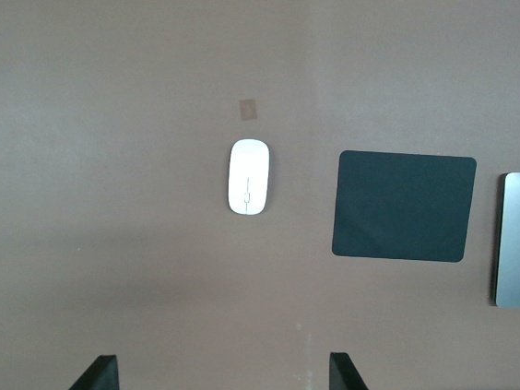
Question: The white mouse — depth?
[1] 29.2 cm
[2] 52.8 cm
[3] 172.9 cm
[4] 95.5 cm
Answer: 2

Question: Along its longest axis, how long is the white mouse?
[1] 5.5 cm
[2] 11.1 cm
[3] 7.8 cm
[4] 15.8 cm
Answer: 2

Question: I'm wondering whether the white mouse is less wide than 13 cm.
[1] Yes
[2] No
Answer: 1

